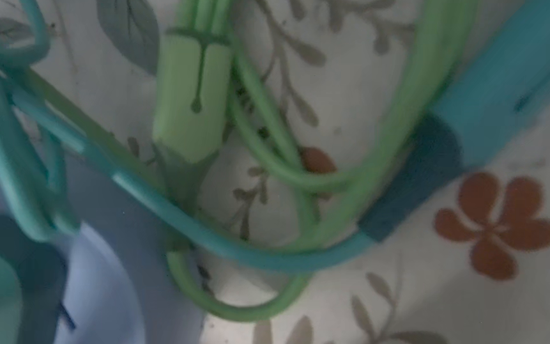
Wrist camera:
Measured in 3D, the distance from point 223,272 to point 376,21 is 5.8 centimetres.
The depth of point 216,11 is 9.4 centimetres.
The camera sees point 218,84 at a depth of 9.1 centimetres.
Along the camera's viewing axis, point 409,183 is 8.7 centimetres out.
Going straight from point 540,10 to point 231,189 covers 5.8 centimetres.
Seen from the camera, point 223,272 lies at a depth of 10.3 centimetres.
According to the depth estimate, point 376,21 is 9.1 centimetres from the camera.
